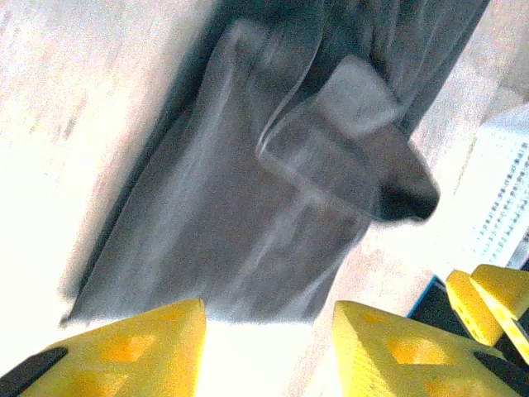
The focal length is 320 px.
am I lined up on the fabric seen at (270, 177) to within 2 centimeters yes
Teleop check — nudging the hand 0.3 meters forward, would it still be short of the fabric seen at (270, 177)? no
